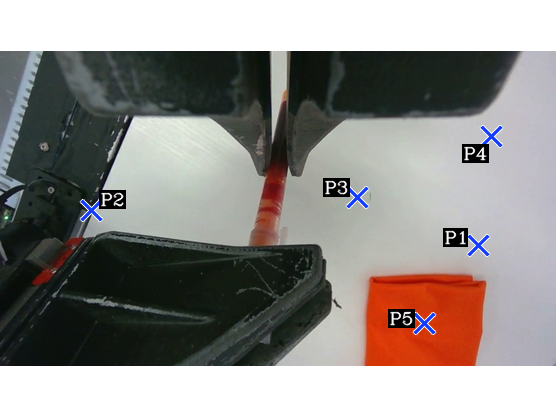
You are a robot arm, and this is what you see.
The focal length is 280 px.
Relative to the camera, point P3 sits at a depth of 0.364 m.
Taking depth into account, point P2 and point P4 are 0.518 m apart.
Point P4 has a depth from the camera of 0.338 m.
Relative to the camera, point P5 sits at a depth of 0.392 m.
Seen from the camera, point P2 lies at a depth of 0.380 m.
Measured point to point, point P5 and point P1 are 0.129 m apart.
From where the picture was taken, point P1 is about 0.376 m away.
